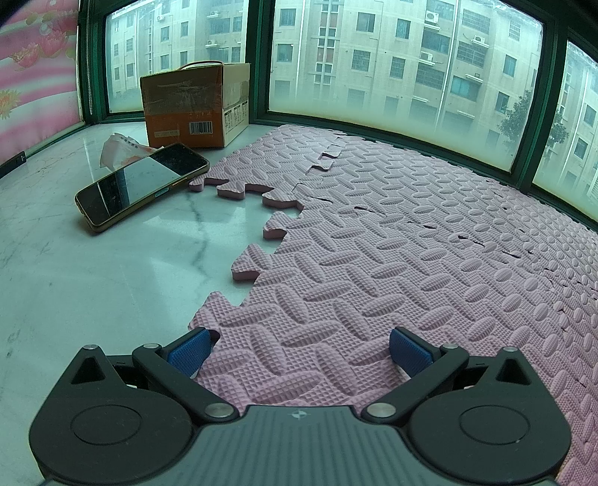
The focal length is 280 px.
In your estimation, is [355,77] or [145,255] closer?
[145,255]

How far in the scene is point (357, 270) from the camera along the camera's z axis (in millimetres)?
203

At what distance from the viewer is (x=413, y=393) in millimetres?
64

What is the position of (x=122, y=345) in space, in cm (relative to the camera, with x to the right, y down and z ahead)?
(-11.3, 5.2, 14.5)

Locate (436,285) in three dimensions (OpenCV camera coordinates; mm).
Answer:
(105, 17, 197)

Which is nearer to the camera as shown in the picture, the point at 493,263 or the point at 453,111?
the point at 493,263

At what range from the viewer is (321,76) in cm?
48.7

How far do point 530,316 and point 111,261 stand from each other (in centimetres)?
36.8

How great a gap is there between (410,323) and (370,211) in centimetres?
14.1

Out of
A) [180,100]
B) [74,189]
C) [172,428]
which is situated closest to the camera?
[172,428]

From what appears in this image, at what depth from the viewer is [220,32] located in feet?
1.50

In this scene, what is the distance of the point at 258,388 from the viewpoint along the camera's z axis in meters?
0.13

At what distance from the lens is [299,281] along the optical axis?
0.19 metres

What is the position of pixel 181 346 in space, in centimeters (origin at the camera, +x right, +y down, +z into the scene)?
(-4.9, 3.4, 10.2)

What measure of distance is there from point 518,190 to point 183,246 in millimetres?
606

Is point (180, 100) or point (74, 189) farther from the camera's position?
point (180, 100)

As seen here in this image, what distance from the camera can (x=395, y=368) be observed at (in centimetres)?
14.2

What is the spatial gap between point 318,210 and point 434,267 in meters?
0.12

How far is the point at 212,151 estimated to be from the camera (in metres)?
0.41

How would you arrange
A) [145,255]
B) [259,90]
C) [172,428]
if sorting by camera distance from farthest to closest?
[259,90]
[145,255]
[172,428]

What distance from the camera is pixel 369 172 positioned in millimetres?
348

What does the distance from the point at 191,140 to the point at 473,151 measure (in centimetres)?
55.4

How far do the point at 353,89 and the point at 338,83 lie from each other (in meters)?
0.03
